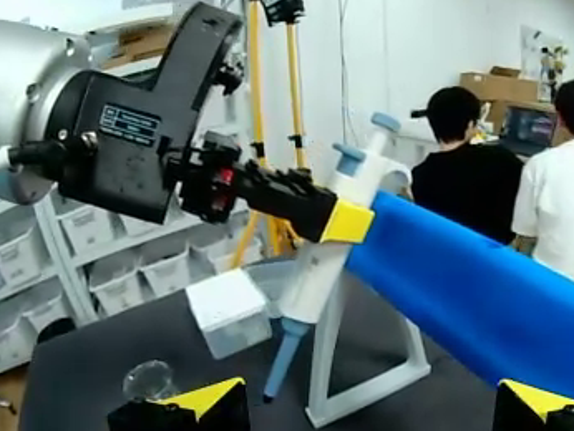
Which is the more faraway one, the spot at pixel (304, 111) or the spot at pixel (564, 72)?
spot at pixel (564, 72)
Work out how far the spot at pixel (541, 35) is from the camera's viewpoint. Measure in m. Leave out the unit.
3.11
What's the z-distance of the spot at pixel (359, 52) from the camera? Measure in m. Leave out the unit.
2.43
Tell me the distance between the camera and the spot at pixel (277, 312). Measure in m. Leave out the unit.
0.52
